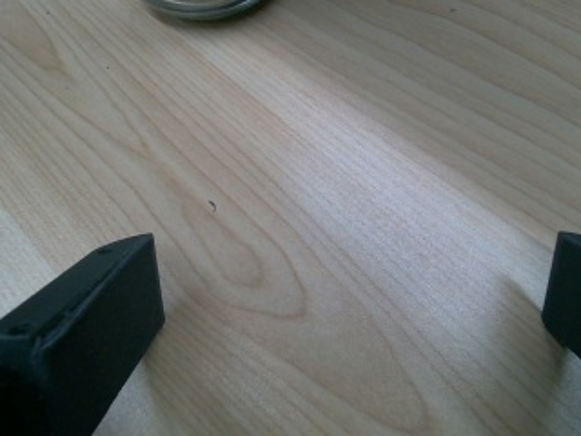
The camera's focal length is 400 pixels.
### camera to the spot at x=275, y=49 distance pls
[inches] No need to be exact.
5in

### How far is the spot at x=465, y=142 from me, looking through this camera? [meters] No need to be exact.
0.11m

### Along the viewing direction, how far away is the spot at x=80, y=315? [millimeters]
58mm

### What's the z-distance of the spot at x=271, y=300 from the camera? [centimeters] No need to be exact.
9cm

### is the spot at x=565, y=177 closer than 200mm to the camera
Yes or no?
Yes

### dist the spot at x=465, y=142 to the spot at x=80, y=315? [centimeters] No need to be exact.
10cm

